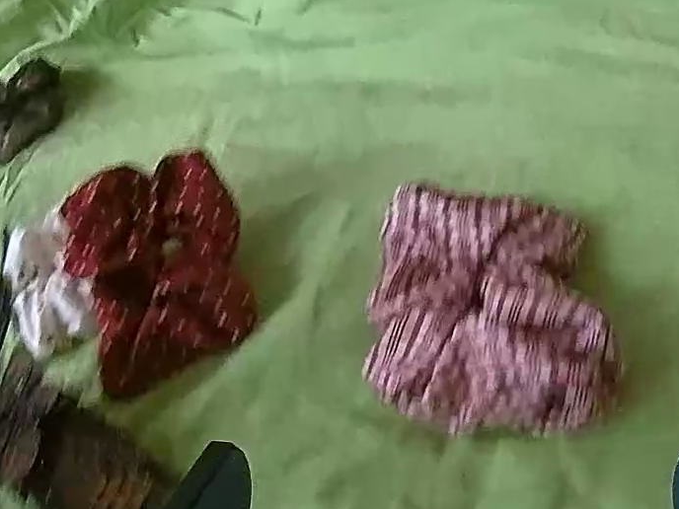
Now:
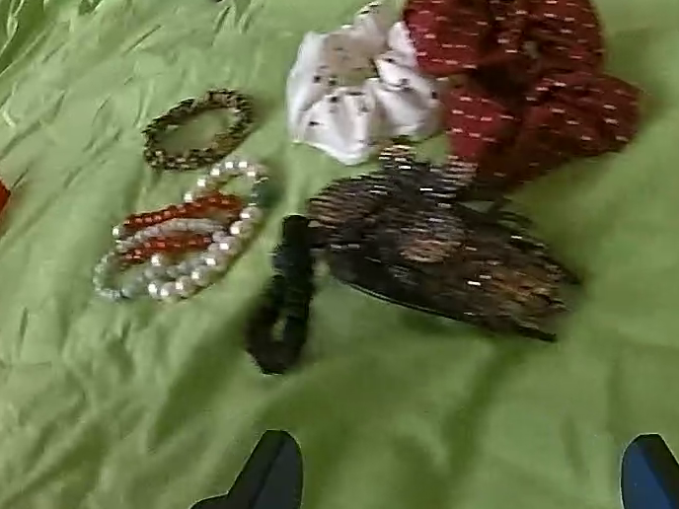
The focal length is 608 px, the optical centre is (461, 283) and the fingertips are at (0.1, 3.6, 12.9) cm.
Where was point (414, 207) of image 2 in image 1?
[20, 424]
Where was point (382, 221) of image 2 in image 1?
out of view
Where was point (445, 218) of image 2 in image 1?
[36, 436]
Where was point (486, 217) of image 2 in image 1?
[99, 424]
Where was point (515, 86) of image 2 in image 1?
[150, 284]
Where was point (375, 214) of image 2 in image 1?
out of view
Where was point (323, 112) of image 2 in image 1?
[21, 306]
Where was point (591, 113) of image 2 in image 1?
[202, 311]
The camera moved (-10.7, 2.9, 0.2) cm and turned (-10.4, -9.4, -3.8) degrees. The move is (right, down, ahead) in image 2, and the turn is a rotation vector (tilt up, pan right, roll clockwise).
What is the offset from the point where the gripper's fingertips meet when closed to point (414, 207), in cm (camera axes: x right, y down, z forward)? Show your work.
Match in image 1: (20, 424)
Lens distortion: too large to triangulate
Depth ≈ 18.3 cm
Right of the camera = (x - centre x) * depth / focal length = (414 - 461) * 18.3 / 608 = -1.4 cm
Down from the camera = (y - centre y) * depth / focal length = (207 - 283) * 18.3 / 608 = -2.3 cm
Offset = (right, down, depth) - fingertips = (-1.4, -2.3, 18.3) - (0.1, 3.6, 12.9) = (-1.5, -5.9, 5.4) cm
Between the fingers? no
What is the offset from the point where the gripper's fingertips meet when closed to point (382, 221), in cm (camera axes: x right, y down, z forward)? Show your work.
Match in image 1: out of view, so can't triangulate
Depth ≈ 18.3 cm
Right of the camera = (x - centre x) * depth / focal length = (382 - 461) * 18.3 / 608 = -2.4 cm
Down from the camera = (y - centre y) * depth / focal length = (221 - 283) * 18.3 / 608 = -1.9 cm
Offset = (right, down, depth) - fingertips = (-2.4, -1.9, 18.3) - (0.1, 3.6, 12.9) = (-2.5, -5.5, 5.4) cm
Between the fingers? no
